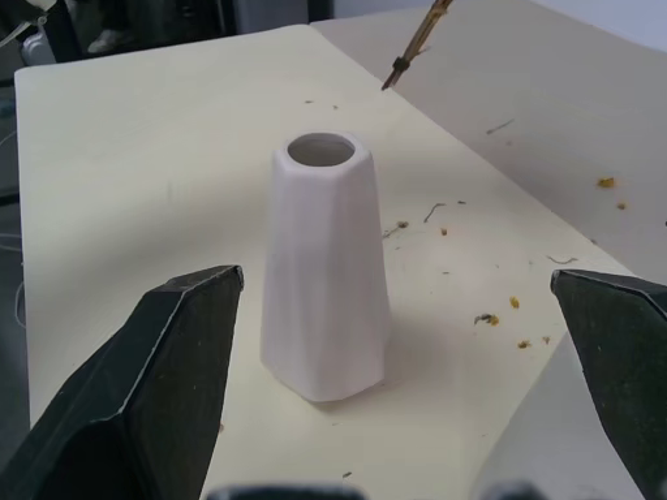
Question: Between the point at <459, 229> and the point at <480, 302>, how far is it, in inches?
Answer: 3.0 inches

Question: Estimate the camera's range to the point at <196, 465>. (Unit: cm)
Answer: 7.9 centimetres

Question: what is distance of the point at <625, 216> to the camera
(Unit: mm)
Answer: 410 millimetres

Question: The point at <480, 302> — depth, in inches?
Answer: 13.6 inches

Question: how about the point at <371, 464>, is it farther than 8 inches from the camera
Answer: yes

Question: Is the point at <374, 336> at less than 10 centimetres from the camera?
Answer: no

